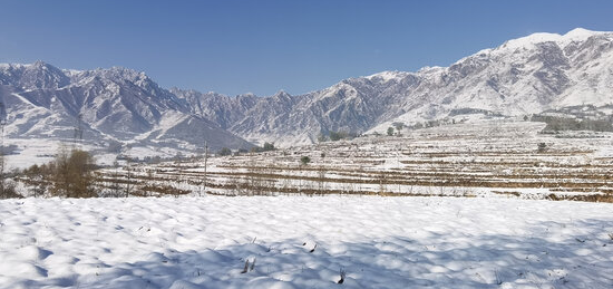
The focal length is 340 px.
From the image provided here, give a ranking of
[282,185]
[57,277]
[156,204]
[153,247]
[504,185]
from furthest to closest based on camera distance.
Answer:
[282,185]
[504,185]
[156,204]
[153,247]
[57,277]

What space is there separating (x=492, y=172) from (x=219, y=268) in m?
71.2

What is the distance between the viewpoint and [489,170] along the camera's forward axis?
70333 mm

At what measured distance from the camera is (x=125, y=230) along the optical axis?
908 cm

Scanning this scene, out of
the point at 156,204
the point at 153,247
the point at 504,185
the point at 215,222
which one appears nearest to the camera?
the point at 153,247

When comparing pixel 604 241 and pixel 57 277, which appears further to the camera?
pixel 604 241

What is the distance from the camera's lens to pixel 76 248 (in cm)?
730

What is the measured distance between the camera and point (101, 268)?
6169mm

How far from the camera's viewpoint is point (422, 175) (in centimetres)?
6616

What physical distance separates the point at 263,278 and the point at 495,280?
404 centimetres

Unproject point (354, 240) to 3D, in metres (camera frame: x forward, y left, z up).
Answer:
(8.51, -1.25, -2.36)

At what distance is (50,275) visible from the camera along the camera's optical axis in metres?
5.80

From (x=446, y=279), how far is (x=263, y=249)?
379 centimetres

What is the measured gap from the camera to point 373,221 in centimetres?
1072

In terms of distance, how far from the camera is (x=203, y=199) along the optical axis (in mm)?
16385

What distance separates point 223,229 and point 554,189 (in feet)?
137

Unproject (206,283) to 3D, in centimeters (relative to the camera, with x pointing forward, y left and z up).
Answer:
(563, 152, -217)

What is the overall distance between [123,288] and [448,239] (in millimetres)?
7125

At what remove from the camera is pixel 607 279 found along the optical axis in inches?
229

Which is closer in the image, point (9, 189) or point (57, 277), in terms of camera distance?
point (57, 277)

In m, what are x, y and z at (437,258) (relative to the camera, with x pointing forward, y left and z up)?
(7.09, -2.80, -2.38)

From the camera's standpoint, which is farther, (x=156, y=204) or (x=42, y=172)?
(x=42, y=172)

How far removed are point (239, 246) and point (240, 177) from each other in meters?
70.3
